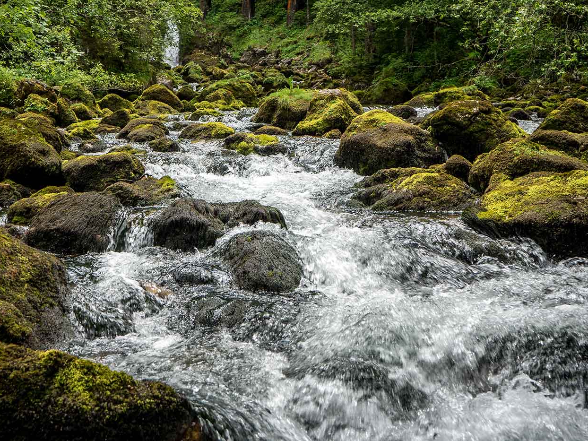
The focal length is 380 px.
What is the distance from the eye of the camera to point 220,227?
6295 mm

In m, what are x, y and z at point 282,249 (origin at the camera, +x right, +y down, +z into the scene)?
(-0.17, 0.42, 5.55)

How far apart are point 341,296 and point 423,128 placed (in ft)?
28.0

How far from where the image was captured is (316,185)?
31.1 feet

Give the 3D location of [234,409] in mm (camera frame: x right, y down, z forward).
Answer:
(-428, 1358, 2743)

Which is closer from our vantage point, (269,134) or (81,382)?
(81,382)

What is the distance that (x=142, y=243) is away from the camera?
5992 mm

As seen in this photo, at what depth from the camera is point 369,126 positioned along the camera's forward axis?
1103 cm

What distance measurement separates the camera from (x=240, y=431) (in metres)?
2.52

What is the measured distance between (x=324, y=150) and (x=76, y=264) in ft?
25.9

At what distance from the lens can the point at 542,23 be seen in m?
9.73

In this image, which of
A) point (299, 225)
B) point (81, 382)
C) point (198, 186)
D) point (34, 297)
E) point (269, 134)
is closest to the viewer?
point (81, 382)

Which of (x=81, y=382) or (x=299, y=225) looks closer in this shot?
(x=81, y=382)

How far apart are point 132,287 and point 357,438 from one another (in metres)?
3.05

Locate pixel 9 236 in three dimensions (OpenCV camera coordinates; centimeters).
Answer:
(-290, 16, 381)

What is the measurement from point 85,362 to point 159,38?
89.5 feet

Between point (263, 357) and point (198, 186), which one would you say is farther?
point (198, 186)

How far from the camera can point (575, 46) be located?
9.42 meters

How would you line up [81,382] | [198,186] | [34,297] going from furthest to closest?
1. [198,186]
2. [34,297]
3. [81,382]

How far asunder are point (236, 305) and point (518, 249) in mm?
4135

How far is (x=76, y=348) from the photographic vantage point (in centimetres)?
344

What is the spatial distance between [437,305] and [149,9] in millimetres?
24910

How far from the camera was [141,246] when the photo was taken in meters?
5.95
